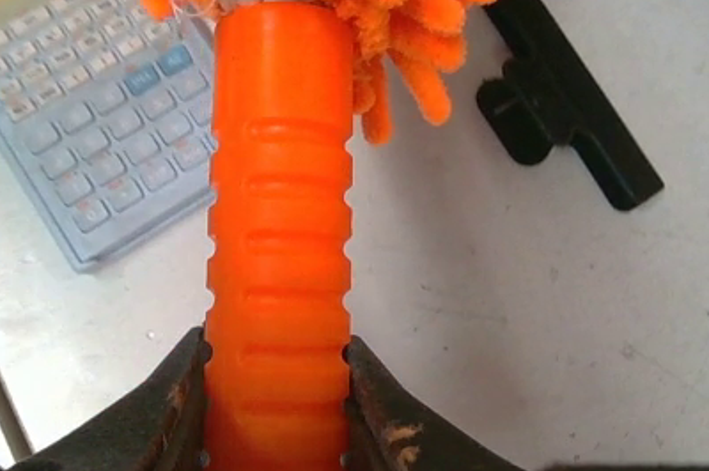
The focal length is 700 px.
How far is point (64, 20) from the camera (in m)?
0.241
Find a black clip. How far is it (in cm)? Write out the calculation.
Location: (546, 101)
Edge pixels: (501, 138), (590, 78)
Span in pixels = √((590 - 501)² + (138 - 78)²) = 107 px
True span ≈ 4.1 cm
Depth = focal length × true span / span in pixels = 700 × 4.1 / 107 = 26.8 cm
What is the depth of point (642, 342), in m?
0.253
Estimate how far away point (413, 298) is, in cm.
25.0
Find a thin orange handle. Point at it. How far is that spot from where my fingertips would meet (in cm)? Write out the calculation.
Where the fingertips would meet: pixel (279, 346), depth ≈ 14.9 cm
Thin orange handle: pixel (279, 273), depth ≈ 11.2 cm
Ahead = object depth - fingertip depth = 11.2 - 14.9 = -3.7 cm
Right of the fingertips ≈ 0.0 cm
Down from the fingertips ≈ -1.6 cm
Straight-line distance = √(ahead² + right² + down²) = √((-3.7)² + 0.0² + (-1.6)²) = 4.0 cm
